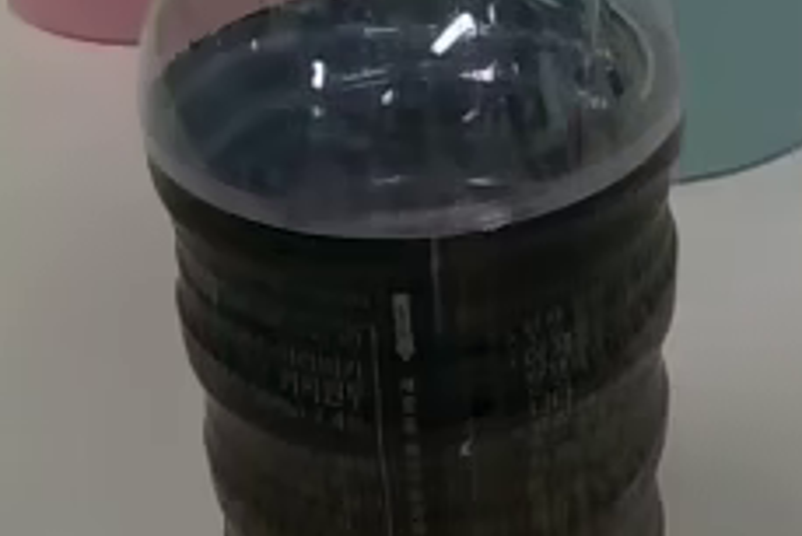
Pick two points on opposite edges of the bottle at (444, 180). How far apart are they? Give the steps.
Physical size: about 6.3 cm
Edge pixels: (152, 180), (670, 180)
Apparent size = 670 - 152 = 518 px
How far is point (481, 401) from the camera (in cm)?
16.5
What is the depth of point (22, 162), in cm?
42.0
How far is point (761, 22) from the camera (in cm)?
36.2
